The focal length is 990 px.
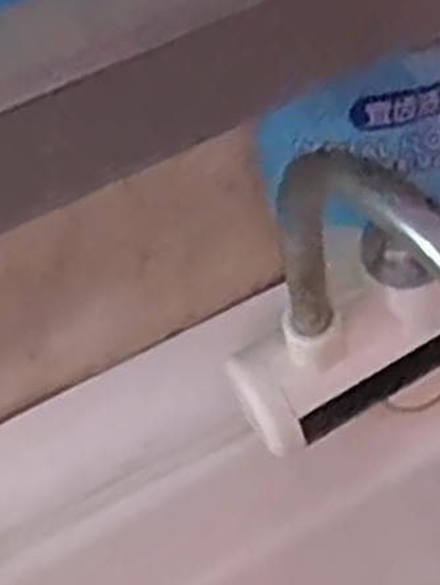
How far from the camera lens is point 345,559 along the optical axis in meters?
0.56

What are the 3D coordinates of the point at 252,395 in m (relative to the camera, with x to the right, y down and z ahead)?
(0.016, 0.049, 0.484)

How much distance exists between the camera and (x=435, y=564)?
566 millimetres

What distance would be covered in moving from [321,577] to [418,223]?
312 mm

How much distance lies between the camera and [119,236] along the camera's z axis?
0.50m

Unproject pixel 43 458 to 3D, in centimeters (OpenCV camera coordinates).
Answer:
(-12.3, 11.7, 73.8)

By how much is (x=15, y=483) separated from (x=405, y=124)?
1.354ft

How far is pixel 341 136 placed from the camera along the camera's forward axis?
0.46 m

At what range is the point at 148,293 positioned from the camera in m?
0.54

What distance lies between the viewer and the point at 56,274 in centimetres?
49.7

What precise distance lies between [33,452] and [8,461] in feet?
0.06

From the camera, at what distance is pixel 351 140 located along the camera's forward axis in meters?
0.46

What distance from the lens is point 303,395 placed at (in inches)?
18.80

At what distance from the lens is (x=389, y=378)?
48.7 centimetres

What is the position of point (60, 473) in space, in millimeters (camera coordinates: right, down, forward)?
(-112, 128, 743)

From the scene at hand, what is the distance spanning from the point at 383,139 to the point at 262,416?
146 millimetres
